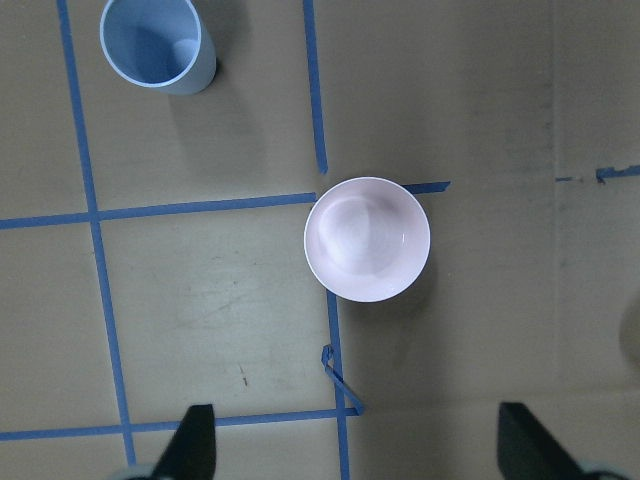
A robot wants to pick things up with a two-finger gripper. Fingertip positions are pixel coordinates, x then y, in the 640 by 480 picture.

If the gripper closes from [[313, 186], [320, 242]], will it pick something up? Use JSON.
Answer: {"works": false, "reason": "slips"}

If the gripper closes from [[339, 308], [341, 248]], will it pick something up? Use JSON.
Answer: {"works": true}

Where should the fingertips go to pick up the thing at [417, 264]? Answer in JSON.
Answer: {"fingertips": [[378, 237], [440, 241]]}

